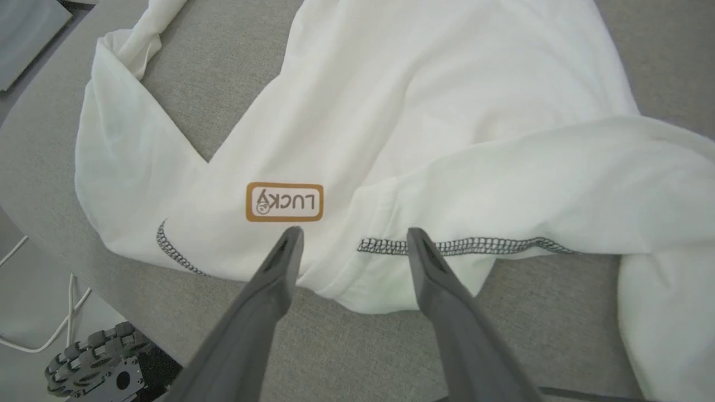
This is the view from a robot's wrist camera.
Find how much deeper the spot at <96, 378> is than the spot at <523, 276> in this image.
(A) 28 centimeters
(B) 5 centimeters
(C) 16 centimeters
(D) 9 centimeters
-> A
